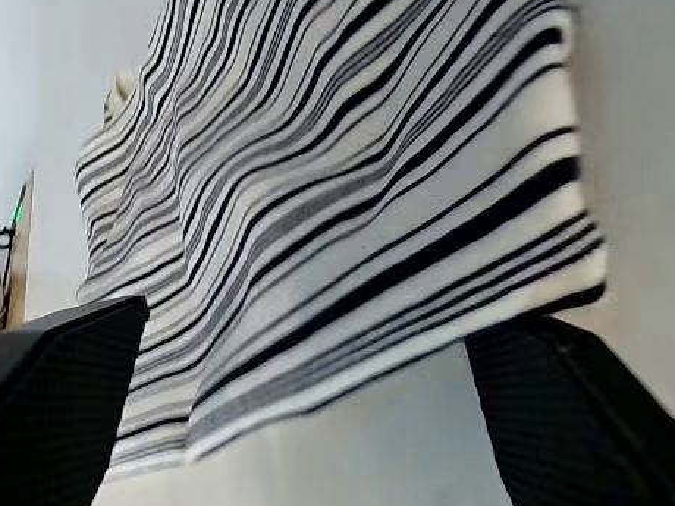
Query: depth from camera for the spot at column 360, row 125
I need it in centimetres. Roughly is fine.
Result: approx. 13 cm
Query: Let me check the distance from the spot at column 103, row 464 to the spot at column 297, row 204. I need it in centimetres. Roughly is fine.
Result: approx. 8 cm
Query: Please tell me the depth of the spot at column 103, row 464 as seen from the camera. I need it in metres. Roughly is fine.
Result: approx. 0.08 m
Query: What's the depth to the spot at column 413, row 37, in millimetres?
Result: approx. 117 mm
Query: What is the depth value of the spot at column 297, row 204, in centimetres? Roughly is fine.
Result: approx. 13 cm
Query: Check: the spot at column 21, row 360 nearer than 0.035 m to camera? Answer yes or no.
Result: no
